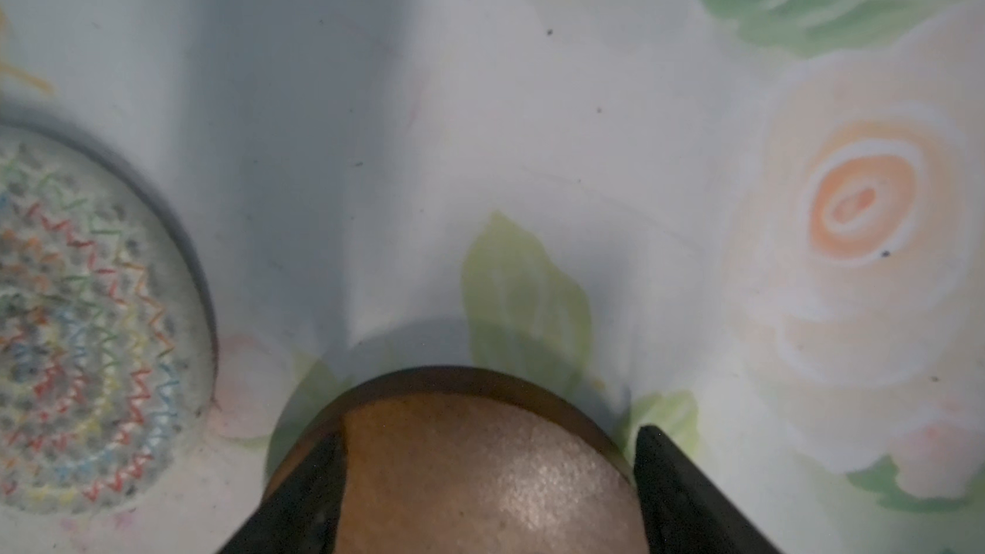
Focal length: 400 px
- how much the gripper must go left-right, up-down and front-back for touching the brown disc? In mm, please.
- left 0 millimetres, down 7 millimetres and back 2 millimetres
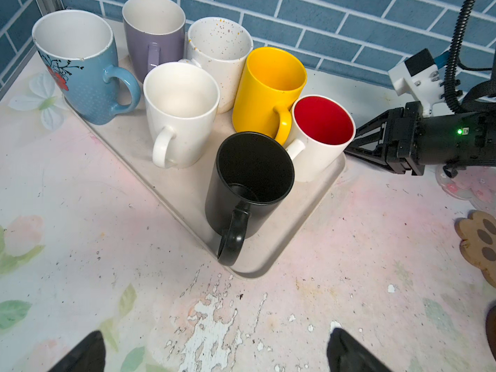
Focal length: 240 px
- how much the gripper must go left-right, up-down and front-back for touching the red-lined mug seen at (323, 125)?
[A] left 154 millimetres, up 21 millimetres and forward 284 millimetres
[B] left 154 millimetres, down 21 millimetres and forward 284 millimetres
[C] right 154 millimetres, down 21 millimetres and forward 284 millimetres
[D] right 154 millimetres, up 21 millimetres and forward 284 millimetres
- [D] right 154 millimetres, up 21 millimetres and forward 284 millimetres
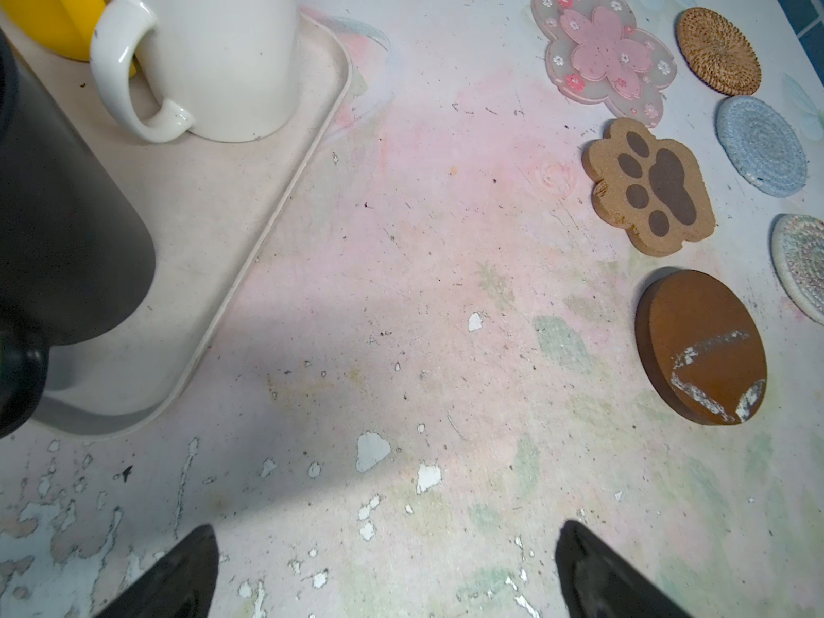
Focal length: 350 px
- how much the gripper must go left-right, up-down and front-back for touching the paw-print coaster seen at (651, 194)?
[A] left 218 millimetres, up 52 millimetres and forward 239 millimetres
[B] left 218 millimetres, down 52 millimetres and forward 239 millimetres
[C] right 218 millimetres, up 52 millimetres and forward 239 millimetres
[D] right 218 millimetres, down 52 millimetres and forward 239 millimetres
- [C] right 218 millimetres, up 52 millimetres and forward 239 millimetres
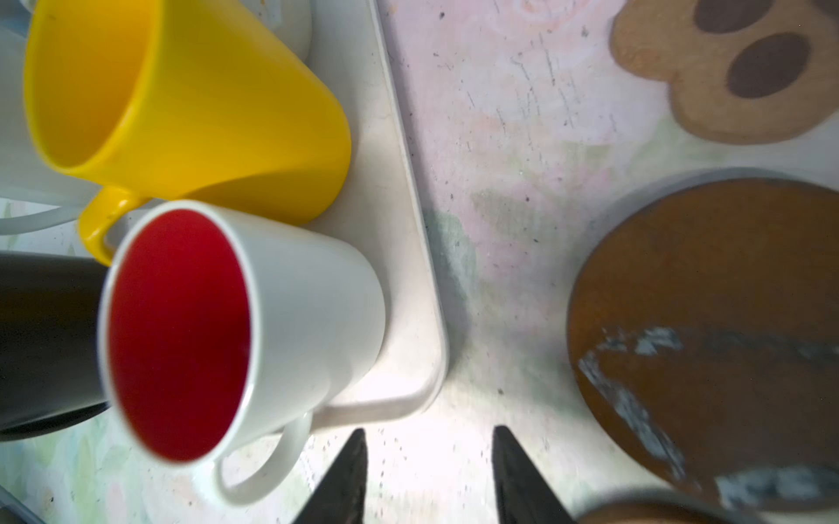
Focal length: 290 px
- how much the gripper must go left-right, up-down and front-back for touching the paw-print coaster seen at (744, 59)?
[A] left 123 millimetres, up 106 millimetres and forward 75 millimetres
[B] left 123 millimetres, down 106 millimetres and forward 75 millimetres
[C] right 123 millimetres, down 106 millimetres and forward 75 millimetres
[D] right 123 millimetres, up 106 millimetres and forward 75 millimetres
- [D] right 123 millimetres, up 106 millimetres and forward 75 millimetres
